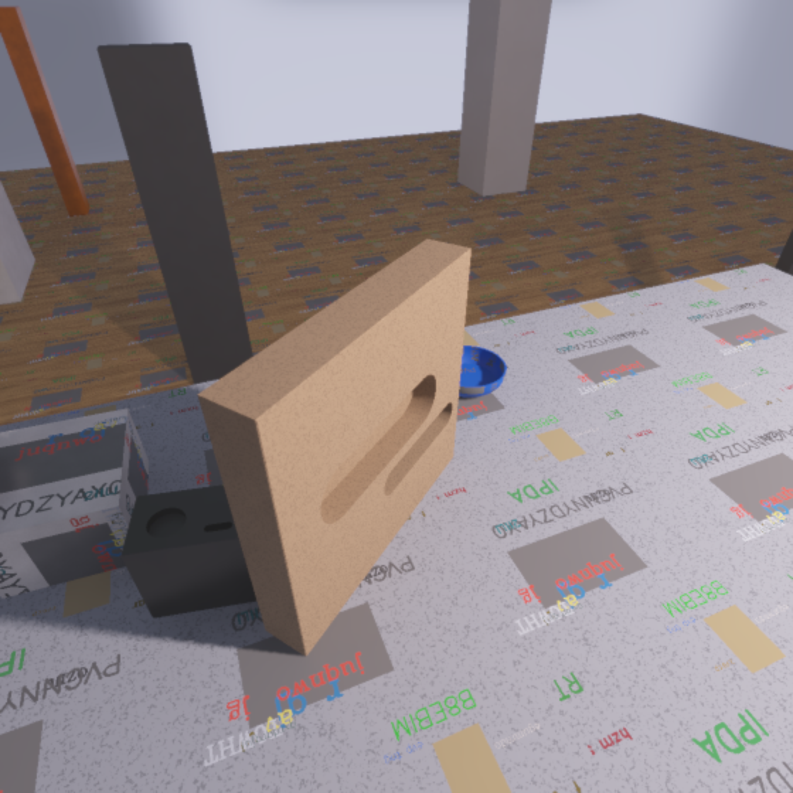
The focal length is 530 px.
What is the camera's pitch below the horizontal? Approx. 37°
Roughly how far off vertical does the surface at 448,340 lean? Approx. 0°
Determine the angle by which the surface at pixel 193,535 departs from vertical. Approx. 89°
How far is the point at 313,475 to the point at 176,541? Approx. 104 millimetres
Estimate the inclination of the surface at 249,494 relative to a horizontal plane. Approx. 90°
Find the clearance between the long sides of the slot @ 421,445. Approx. 20 millimetres
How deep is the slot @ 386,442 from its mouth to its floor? Approx. 16 millimetres
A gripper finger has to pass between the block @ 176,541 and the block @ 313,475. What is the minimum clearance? Approx. 12 millimetres
